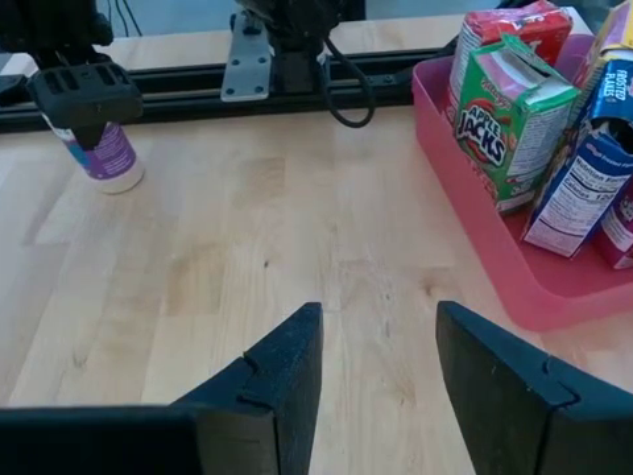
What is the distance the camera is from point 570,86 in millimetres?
245

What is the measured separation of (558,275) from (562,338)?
4.9 cm

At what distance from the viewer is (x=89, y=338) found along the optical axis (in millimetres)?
314

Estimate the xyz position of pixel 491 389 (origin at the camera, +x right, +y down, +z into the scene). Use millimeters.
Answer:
(31, 27, 74)

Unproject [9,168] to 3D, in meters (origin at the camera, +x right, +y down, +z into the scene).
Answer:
(-0.302, -0.068, 0.434)

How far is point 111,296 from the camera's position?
0.334 meters

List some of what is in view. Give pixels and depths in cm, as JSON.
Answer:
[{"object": "little white bottle", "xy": [110, 156], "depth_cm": 36.2}]

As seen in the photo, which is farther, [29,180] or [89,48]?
[29,180]

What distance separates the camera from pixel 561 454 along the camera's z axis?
0.054 m

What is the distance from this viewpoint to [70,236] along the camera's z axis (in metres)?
0.374

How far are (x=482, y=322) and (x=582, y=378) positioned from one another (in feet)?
0.087

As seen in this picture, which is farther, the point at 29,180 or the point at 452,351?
the point at 29,180

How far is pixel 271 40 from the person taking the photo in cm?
39.7

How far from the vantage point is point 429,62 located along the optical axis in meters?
0.358

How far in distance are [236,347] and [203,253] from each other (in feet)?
0.290

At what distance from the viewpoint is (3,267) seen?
1.187 feet

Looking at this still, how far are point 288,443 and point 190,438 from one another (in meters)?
0.036

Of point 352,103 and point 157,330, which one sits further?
point 352,103
